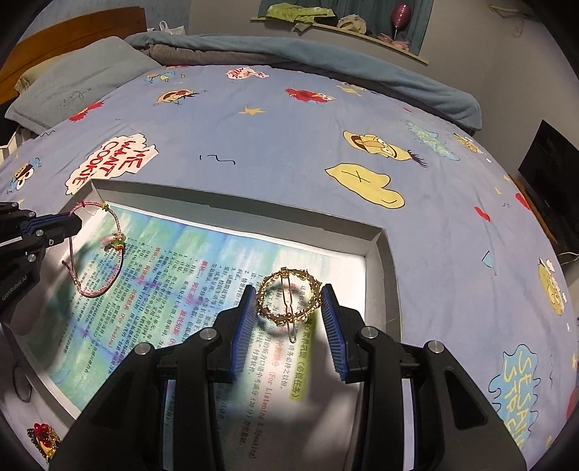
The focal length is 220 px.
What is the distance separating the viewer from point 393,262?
129 mm

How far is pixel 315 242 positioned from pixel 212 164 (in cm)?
16.0

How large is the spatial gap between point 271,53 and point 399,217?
896 millimetres

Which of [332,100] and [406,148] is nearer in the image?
[406,148]

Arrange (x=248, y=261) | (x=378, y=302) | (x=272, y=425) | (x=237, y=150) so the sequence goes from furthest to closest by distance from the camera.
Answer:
(x=237, y=150), (x=248, y=261), (x=378, y=302), (x=272, y=425)

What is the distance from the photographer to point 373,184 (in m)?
0.25

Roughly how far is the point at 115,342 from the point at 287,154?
0.27 meters

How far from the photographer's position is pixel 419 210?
23.3 cm

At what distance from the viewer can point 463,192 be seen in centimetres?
29.1

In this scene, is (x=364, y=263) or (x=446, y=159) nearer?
(x=364, y=263)

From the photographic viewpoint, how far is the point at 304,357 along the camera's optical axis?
0.12 meters

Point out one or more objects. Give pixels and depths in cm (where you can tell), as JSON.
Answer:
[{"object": "thin ring", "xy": [21, 384]}, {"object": "blue cartoon-print bedspread", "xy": [290, 144], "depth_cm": 29.2}, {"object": "round gold hair clip", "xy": [287, 300], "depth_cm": 14.2}, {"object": "pillow", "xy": [75, 83]}]

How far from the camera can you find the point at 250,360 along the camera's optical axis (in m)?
0.12

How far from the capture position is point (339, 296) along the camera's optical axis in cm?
14.9

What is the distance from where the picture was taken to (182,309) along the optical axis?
0.438ft

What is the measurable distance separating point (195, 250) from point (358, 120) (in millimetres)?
421

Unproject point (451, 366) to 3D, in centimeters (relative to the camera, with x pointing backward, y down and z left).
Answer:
(-5.0, 4.3, -5.5)

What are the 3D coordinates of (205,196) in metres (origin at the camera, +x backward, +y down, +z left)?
(-0.160, -0.031, 0.062)
